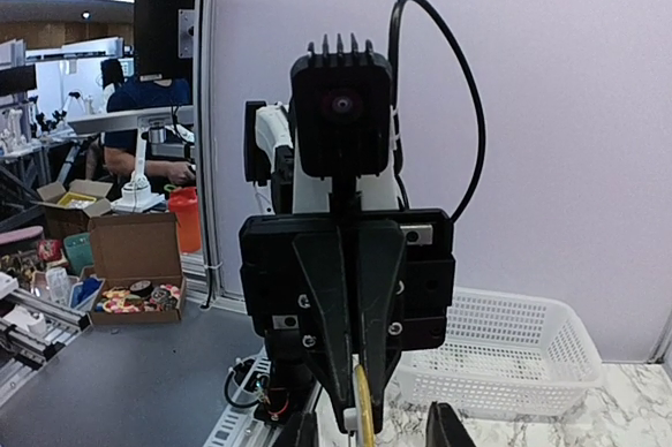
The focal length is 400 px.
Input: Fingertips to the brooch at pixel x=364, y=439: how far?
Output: 5mm.
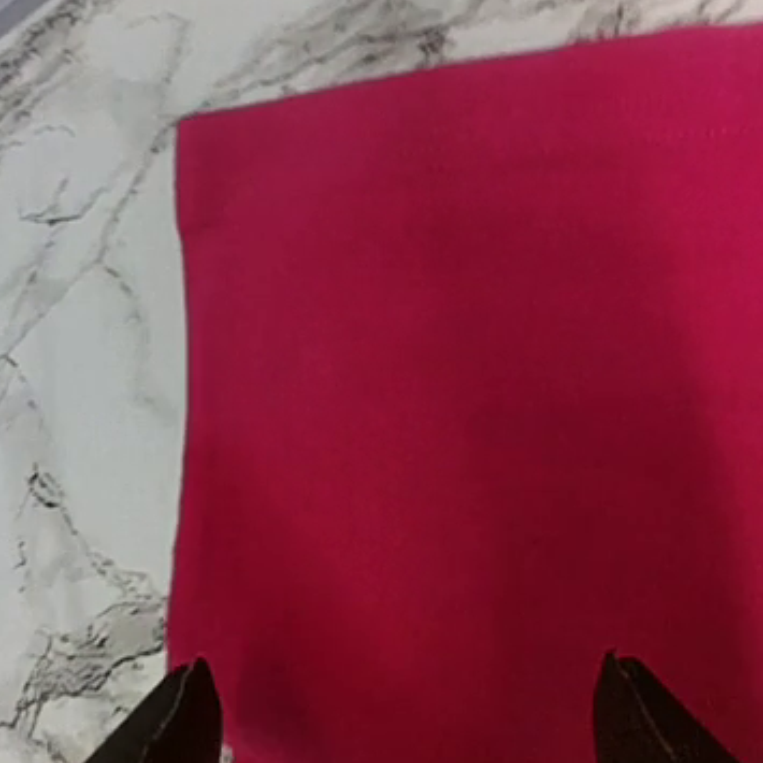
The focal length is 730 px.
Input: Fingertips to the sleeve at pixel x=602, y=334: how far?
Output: 65mm.
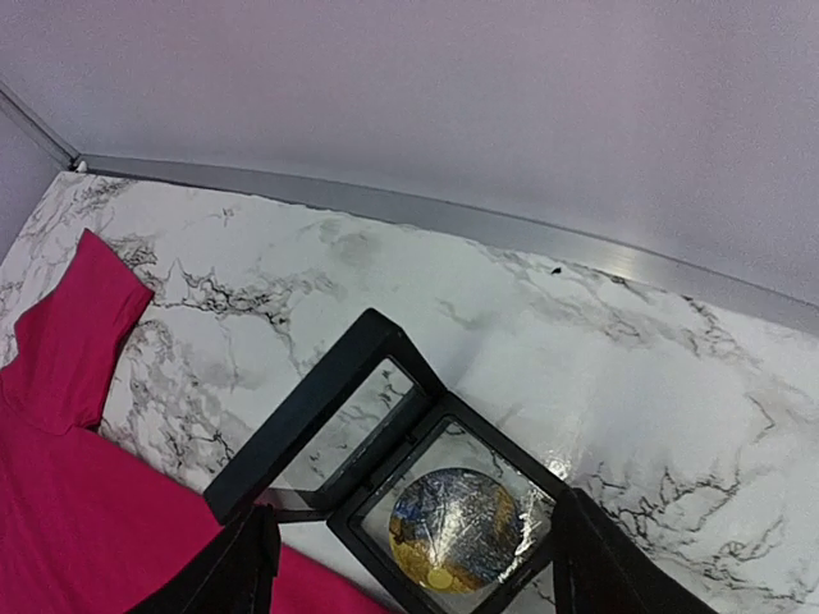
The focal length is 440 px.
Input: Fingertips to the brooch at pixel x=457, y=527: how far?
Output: 48mm.
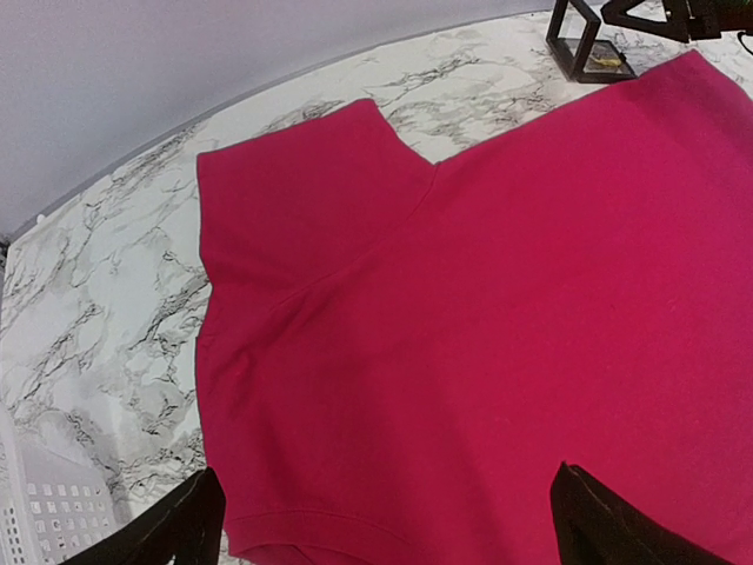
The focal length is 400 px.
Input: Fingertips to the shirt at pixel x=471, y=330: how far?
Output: 154mm.
